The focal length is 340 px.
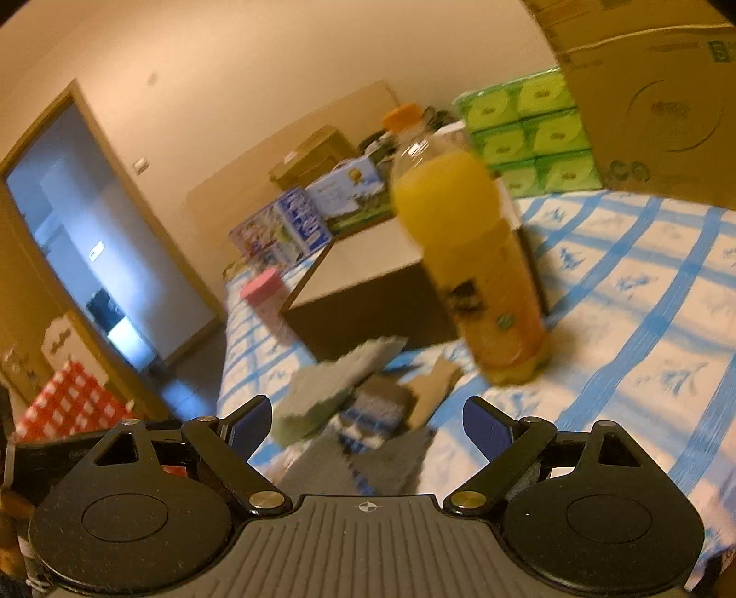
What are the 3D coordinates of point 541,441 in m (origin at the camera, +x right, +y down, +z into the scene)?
(0.048, 0.035, 0.083)

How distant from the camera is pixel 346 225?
1.14 meters

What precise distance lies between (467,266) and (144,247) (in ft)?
10.18

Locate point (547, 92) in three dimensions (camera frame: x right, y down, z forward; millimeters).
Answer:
(332, -418, 472)

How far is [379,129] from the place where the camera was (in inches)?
71.54

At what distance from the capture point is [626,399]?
23.0cm

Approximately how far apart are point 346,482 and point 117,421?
74.2cm

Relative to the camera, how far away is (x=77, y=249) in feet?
7.56

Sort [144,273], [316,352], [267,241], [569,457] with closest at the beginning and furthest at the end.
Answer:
[569,457]
[316,352]
[267,241]
[144,273]

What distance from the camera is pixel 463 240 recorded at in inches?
10.02

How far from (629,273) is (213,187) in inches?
73.11

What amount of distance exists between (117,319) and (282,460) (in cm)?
321.8

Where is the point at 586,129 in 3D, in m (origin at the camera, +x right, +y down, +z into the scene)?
(0.394, -0.341, 0.460)

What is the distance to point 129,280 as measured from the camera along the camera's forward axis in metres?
2.57

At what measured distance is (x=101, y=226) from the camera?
7.607 ft

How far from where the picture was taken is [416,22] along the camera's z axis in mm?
1153

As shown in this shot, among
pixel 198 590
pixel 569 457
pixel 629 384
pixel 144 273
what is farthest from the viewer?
pixel 144 273

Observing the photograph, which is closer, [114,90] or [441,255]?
[441,255]

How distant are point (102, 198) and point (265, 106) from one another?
74.24 inches

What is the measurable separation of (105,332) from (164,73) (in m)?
2.47

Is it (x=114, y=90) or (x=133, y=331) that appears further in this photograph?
(x=133, y=331)

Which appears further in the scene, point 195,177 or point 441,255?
point 195,177

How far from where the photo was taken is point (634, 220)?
396 millimetres
